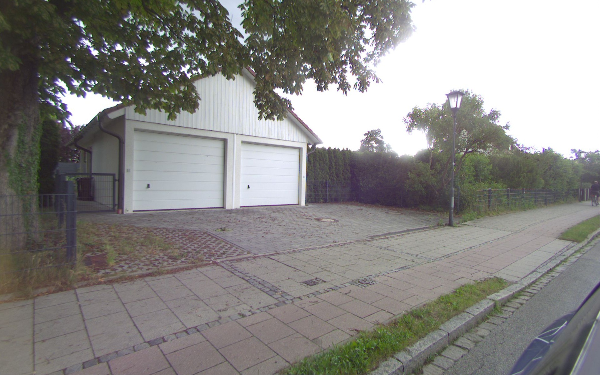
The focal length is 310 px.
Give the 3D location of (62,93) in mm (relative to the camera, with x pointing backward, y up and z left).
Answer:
(-5640, 1584, 4245)

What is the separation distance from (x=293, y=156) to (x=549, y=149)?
58.7ft

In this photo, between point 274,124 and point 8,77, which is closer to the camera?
point 8,77

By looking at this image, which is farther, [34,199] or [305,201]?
[305,201]

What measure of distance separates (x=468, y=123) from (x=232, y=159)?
8569 mm

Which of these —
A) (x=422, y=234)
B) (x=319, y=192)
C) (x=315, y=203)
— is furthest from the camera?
(x=319, y=192)

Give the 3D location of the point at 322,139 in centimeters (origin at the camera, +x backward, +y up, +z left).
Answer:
(-1274, 177, -111)

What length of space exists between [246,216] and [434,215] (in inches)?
274

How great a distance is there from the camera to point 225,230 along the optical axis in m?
6.97

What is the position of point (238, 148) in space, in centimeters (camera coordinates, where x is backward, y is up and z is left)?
(-1065, 117, 197)

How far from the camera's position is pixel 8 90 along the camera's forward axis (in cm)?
420

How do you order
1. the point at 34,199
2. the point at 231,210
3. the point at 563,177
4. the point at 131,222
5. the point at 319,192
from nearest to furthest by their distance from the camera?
the point at 34,199 → the point at 131,222 → the point at 231,210 → the point at 319,192 → the point at 563,177

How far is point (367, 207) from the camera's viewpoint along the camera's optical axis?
13.5 metres

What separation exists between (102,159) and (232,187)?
4.98 meters

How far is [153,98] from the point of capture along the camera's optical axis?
18.1 ft

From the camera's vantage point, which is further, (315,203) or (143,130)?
(315,203)

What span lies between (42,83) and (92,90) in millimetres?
857

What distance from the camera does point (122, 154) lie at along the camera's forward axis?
854cm

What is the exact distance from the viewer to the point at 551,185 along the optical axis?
20.8m

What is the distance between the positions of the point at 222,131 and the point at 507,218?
10.9 m

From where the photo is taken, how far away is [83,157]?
17518 millimetres

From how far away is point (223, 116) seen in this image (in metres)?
10.2

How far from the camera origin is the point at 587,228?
9.25 metres
